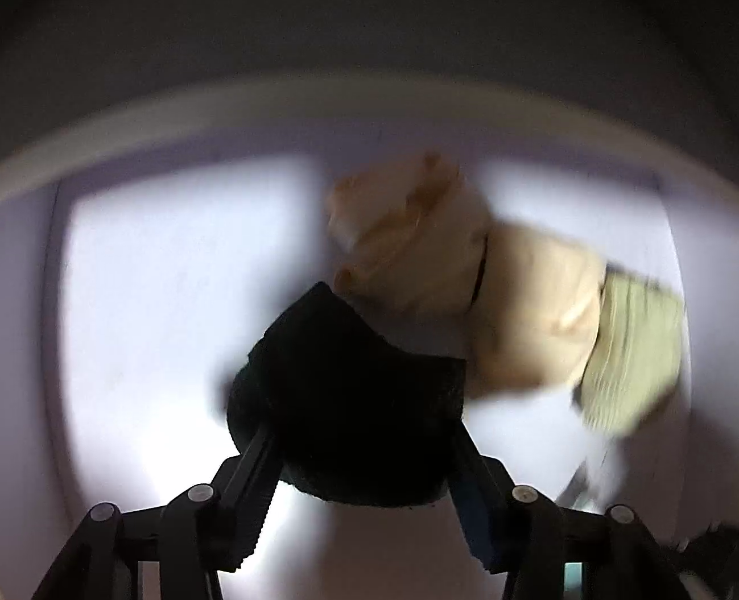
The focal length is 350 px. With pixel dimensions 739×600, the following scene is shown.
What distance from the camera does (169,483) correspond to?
5.31 inches

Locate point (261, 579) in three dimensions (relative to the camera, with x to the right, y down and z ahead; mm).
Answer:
(-58, 147, 136)

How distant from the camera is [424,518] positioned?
153 mm

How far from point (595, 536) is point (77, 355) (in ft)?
0.734

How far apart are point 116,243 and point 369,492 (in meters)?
0.169

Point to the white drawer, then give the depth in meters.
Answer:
(153, 254), 0.150 meters

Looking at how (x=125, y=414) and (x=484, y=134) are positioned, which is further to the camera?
(x=484, y=134)

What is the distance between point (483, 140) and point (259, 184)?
5.27 inches

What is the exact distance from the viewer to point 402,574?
0.145 meters

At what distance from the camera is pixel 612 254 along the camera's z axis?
19.0cm

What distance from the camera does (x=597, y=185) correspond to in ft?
0.659

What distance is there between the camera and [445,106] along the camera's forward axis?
193 mm

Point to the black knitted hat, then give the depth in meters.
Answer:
(353, 391), 0.102 meters

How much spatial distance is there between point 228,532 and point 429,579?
151 millimetres

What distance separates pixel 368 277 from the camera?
14.7cm

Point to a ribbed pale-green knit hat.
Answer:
(631,357)

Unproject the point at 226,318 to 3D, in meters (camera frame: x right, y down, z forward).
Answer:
(-0.065, 0.008, 0.151)

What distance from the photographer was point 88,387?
135 millimetres
